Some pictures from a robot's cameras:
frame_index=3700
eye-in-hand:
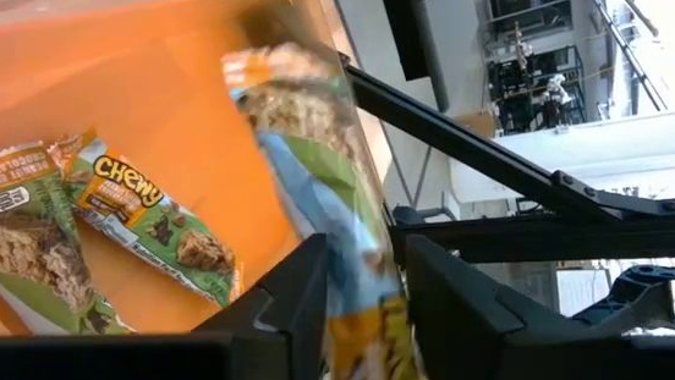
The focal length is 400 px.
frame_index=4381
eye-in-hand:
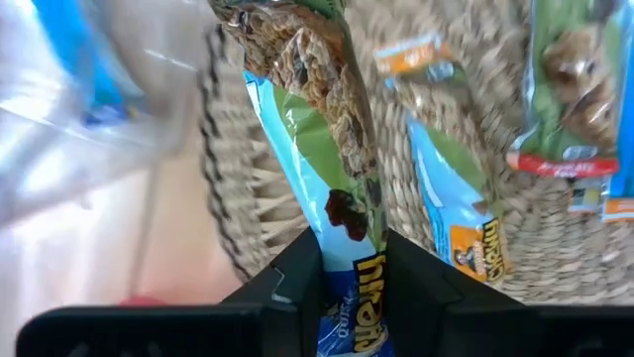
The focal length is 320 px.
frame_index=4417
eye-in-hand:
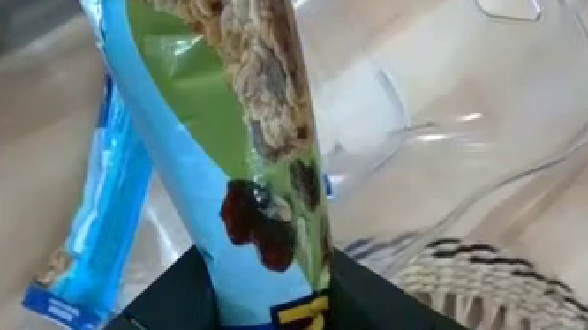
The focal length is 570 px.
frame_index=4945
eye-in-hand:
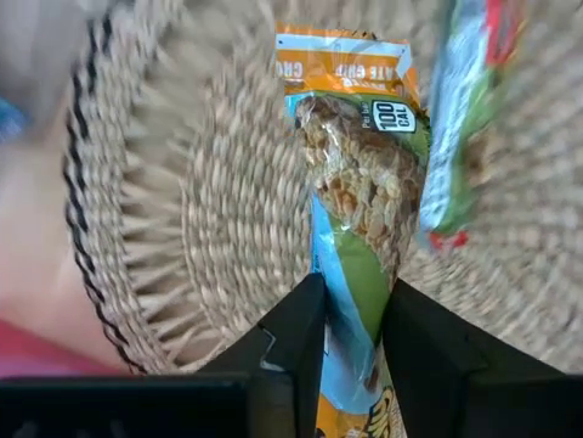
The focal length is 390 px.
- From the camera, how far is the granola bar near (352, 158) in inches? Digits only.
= 3.3
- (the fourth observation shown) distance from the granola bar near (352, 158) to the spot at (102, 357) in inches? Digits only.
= 8.7
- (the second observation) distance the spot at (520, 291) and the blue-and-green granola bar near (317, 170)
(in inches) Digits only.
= 6.1
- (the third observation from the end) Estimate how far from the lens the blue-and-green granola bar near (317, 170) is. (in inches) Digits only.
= 3.2
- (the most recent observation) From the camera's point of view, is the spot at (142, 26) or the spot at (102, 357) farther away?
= spot at (102, 357)
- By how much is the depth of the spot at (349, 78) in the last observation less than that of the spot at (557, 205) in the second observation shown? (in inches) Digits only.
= 2.9
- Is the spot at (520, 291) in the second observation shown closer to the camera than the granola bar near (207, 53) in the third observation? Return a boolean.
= false
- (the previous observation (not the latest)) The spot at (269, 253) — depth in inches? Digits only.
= 3.3
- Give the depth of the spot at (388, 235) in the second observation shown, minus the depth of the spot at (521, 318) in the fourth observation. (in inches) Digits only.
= -4.7
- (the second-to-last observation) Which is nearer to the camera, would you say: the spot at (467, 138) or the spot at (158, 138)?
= spot at (158, 138)
